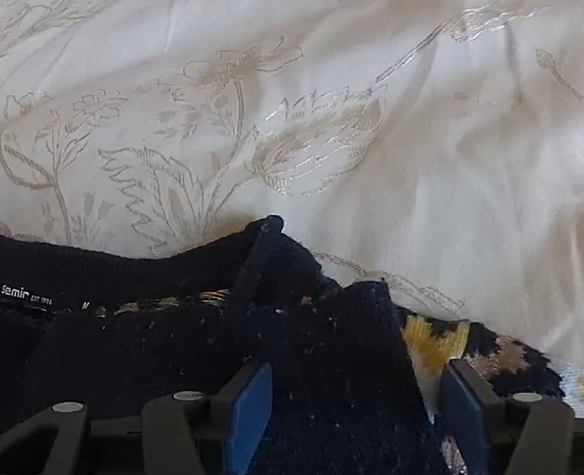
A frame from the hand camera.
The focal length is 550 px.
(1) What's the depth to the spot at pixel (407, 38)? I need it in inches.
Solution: Approx. 9 inches
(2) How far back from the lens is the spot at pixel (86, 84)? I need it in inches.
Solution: Approx. 12 inches
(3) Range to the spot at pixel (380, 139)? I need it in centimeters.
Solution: Approx. 22 centimeters
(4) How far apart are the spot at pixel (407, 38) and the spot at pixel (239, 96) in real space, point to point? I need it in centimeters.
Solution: Approx. 8 centimeters
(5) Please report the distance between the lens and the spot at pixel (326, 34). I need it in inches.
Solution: Approx. 10 inches
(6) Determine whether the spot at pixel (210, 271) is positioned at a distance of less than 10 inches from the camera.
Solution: Yes
